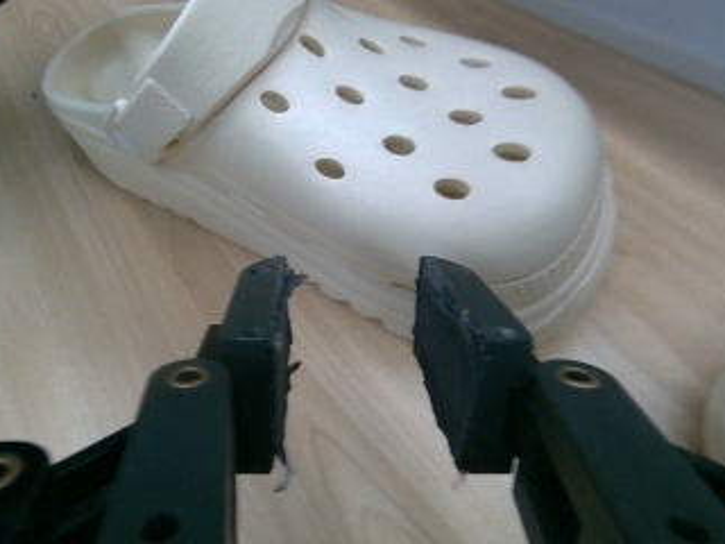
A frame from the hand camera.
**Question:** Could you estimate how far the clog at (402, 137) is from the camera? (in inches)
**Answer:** 5.1

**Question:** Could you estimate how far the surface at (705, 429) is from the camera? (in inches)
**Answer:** 6.1

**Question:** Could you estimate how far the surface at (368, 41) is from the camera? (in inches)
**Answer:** 6.2

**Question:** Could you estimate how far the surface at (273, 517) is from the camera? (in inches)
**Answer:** 6.4

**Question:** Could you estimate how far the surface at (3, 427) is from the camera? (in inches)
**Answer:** 7.7

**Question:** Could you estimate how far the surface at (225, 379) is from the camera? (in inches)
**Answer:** 2.6

